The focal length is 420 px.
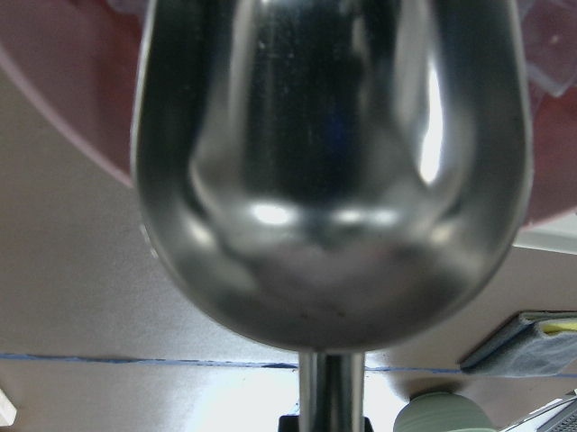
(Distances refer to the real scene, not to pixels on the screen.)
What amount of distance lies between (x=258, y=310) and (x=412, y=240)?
0.116 feet

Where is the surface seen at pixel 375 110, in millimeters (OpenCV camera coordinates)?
(17, -20, 81)

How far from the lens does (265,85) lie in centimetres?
7.8

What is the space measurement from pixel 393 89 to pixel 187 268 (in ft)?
0.184

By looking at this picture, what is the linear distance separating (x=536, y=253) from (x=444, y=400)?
27.9 cm

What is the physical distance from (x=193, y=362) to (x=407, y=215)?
1.260 ft

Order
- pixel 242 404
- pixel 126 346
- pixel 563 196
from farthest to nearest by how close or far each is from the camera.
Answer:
1. pixel 242 404
2. pixel 126 346
3. pixel 563 196

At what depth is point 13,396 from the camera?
0.440 meters

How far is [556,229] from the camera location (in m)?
0.308

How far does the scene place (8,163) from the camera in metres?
0.223

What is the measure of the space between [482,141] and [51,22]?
10.3 cm

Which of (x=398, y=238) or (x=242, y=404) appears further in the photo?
(x=242, y=404)

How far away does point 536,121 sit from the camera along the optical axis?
146 mm

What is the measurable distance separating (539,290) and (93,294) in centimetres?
38.2

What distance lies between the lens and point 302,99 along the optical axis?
0.079 metres

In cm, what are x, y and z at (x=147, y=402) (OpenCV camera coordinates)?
(-16.6, 22.0, 48.6)

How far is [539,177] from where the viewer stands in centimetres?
14.4

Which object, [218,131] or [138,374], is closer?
[218,131]

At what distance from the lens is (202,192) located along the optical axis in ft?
0.275

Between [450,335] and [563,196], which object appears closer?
[563,196]

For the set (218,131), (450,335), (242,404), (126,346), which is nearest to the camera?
(218,131)

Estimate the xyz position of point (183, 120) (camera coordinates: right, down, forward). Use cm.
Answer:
(-2.1, -1.9, 8.4)

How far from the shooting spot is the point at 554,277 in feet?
1.197
